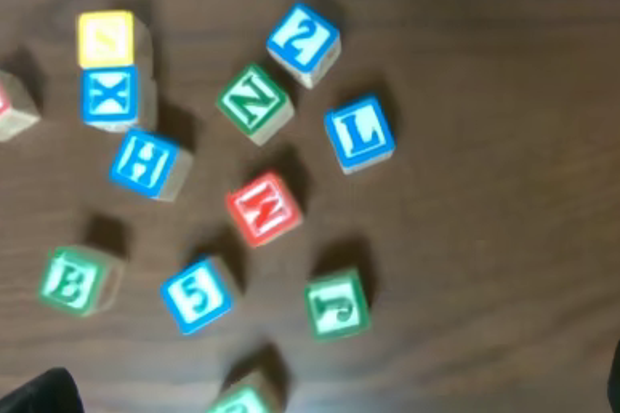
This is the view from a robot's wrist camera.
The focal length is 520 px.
[request] In this picture, how far from the camera is the blue-lettered cube at pixel (149, 170)? Measure in centimetres. Digits only.
[reply] 28.0
[request] Judging by the image, how wide do you think the blue-lettered cube at pixel (149, 170) is? Measure in centimetres. Digits only.
[reply] 3.8
